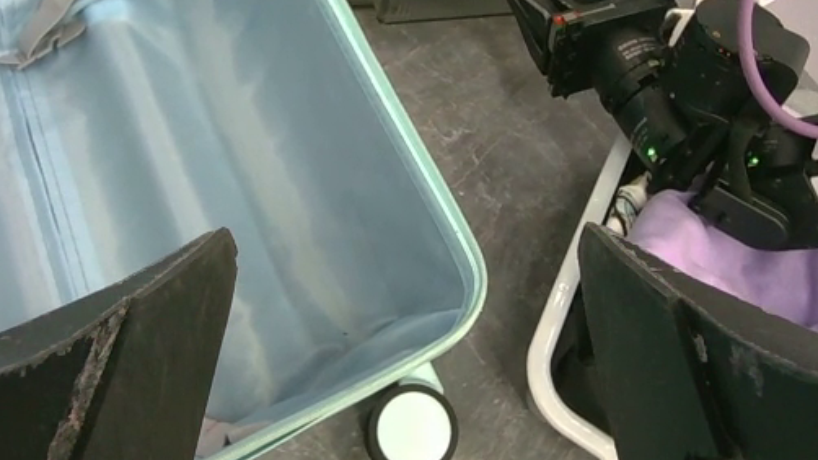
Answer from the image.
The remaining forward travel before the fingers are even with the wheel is 40 mm.
